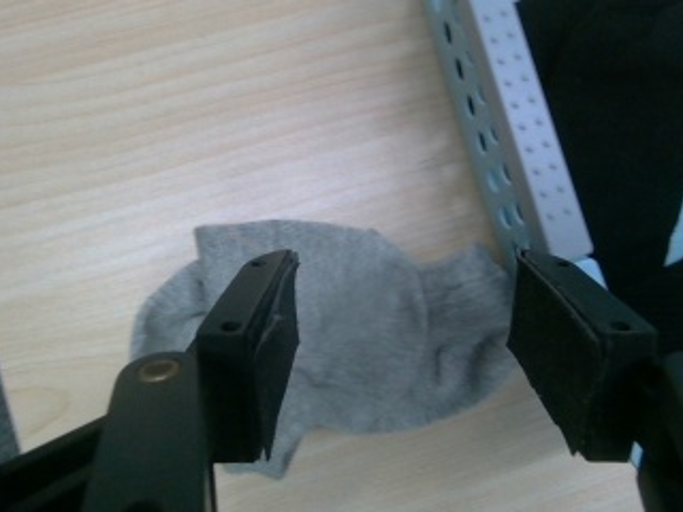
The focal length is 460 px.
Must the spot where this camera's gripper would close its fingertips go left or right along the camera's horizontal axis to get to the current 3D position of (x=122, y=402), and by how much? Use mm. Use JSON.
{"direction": "left", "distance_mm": 44}

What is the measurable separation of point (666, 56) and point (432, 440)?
187 mm

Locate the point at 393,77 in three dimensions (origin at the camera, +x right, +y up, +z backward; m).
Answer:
(0.023, 0.077, -0.199)

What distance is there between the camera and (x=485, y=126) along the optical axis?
0.168 m

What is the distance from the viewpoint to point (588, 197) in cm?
19.2

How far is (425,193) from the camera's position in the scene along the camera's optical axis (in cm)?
19.8

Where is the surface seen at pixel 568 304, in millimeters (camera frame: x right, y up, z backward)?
(39, -8, -78)

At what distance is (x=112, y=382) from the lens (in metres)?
0.191

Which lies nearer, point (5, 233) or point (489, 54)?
point (489, 54)

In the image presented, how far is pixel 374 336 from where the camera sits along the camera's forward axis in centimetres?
17.0

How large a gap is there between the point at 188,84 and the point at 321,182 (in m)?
0.069

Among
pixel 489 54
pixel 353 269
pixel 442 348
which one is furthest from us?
pixel 442 348

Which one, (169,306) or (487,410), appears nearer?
(169,306)

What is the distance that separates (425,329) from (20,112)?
18.6cm

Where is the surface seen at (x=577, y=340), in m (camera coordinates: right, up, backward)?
(0.039, -0.014, -0.075)

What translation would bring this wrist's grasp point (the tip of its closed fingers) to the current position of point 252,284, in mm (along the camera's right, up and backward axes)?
(-31, 2, 24)

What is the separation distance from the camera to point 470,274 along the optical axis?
0.171 m

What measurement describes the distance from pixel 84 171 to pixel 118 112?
0.093ft

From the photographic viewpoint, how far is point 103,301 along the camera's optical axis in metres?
0.192

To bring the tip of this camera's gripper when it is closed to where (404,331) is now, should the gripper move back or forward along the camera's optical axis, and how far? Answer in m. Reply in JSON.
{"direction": "forward", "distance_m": 0.059}

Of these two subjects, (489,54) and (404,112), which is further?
(404,112)

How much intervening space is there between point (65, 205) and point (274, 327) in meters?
0.150

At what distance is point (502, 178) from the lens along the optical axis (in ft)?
0.542

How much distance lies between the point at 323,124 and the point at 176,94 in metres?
0.062

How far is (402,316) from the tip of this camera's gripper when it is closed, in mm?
60

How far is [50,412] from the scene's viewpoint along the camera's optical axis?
0.622ft

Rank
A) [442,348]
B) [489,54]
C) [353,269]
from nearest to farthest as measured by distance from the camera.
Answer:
[489,54]
[353,269]
[442,348]
